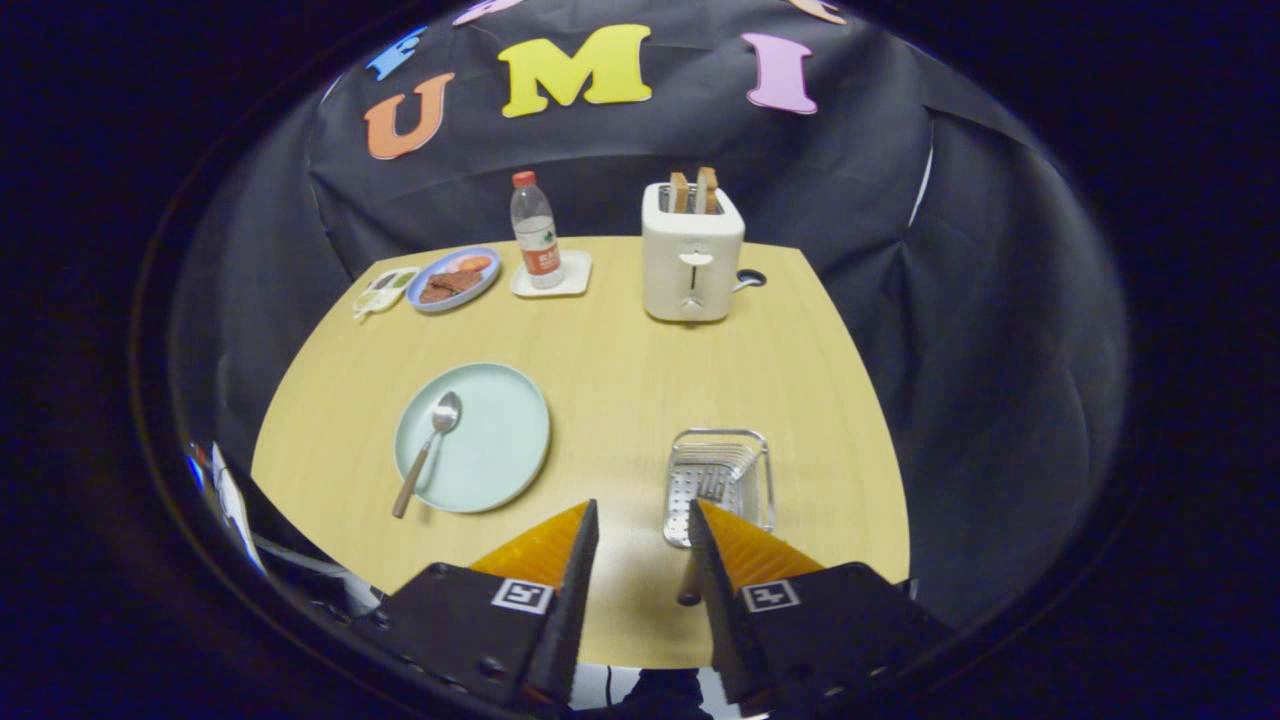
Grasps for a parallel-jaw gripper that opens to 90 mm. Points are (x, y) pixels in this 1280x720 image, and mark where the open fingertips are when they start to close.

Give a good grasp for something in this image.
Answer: [[727, 466], [761, 429]]

